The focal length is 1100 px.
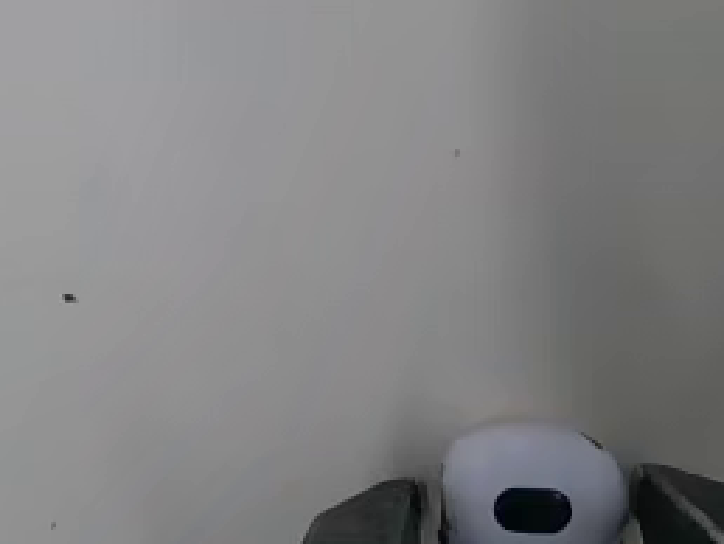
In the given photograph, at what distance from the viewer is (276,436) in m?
0.101

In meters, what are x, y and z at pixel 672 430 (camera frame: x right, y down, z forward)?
(0.029, 0.015, 0.099)

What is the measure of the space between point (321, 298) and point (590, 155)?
0.086 feet

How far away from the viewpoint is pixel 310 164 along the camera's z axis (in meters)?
0.095

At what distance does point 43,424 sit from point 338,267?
0.102 ft

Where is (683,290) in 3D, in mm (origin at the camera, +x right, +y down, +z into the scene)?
(28, 2, 96)

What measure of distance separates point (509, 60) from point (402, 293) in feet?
0.071

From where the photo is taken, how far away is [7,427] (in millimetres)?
102

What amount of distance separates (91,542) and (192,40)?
0.156ft

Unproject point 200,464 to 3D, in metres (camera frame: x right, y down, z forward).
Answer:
(-0.015, 0.018, 0.102)

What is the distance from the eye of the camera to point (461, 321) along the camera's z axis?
98 mm

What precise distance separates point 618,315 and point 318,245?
27mm

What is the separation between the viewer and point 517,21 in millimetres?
91

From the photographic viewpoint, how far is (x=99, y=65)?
9.4 centimetres

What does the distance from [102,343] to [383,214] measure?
0.091 feet

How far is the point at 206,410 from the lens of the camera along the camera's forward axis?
0.101 metres

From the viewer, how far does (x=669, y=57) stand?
0.298ft

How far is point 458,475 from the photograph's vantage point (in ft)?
0.315
